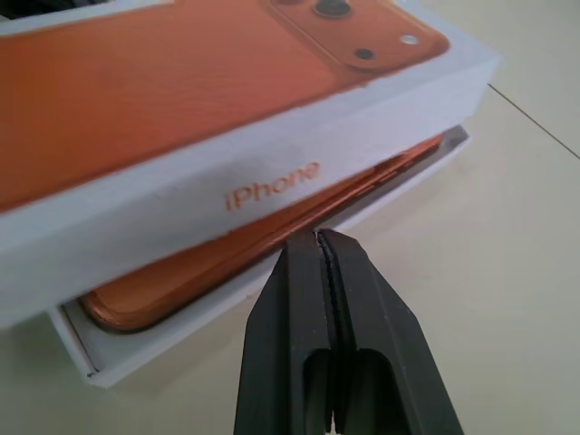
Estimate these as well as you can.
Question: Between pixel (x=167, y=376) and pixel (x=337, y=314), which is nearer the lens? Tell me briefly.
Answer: Pixel (x=337, y=314) is nearer the lens.

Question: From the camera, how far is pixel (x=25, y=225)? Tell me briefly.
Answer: Estimated at 8.2 cm.

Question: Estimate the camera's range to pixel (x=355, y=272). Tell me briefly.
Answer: The camera is 7.2 cm from pixel (x=355, y=272).

